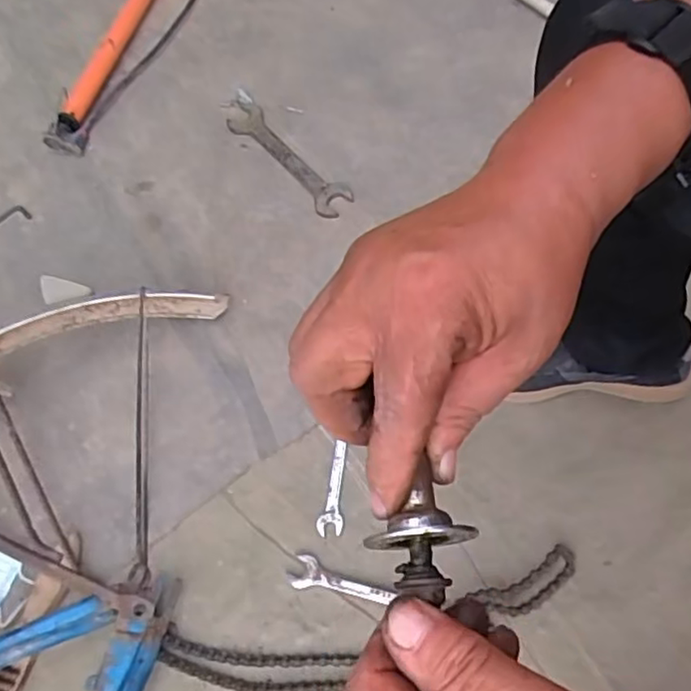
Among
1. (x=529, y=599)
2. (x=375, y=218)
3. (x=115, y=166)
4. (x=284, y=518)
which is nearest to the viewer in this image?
(x=529, y=599)

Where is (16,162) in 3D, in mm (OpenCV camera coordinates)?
(-542, -302, 1049)

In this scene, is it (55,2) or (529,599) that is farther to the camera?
(55,2)

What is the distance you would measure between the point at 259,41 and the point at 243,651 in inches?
39.01

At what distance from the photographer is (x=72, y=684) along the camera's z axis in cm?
66.0

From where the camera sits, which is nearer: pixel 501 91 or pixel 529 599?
pixel 529 599

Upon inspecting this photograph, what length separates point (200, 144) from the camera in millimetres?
1013

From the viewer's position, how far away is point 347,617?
0.673m

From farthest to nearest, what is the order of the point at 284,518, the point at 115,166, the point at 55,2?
the point at 55,2, the point at 115,166, the point at 284,518

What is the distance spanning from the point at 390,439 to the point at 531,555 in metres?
0.517

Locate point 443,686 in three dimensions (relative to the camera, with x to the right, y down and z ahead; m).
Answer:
(0.030, 0.105, 0.198)

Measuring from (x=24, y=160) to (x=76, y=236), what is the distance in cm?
21.6

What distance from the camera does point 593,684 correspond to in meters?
0.615

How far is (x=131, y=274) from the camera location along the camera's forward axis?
36.06 inches

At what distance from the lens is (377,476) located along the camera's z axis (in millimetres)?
234

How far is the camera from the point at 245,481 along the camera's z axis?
29.50 inches

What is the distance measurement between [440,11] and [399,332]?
43.90 inches

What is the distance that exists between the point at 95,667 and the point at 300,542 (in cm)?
23.5

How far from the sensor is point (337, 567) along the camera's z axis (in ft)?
2.303

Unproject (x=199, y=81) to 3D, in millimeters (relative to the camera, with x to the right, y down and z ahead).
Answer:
(-259, -468, 1112)

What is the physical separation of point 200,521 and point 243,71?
2.534ft

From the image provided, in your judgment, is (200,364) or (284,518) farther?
(200,364)

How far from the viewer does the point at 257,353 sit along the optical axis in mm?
829
